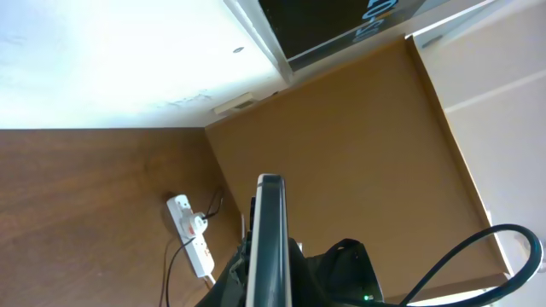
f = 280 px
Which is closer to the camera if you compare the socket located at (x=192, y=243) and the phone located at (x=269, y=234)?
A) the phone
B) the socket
A

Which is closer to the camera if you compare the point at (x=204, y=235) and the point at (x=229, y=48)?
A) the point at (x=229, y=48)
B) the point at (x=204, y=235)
A

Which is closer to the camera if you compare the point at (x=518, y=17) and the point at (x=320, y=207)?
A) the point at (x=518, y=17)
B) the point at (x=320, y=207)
B

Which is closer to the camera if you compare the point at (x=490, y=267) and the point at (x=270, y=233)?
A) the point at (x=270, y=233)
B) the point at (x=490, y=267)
A

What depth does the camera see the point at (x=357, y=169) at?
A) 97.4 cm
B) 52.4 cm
A

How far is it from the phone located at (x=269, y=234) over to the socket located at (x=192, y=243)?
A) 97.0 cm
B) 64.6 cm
B

